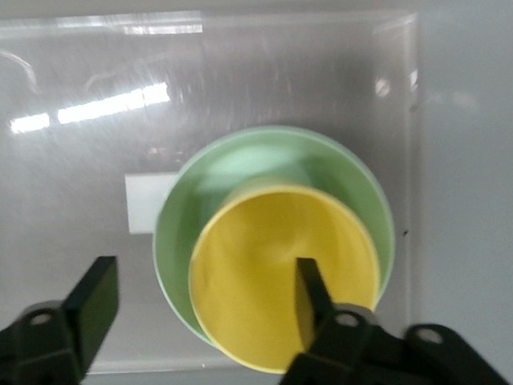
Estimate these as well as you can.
> Where in the image can you see the sticker?
(142, 203)
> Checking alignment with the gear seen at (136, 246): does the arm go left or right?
Gear not visible.
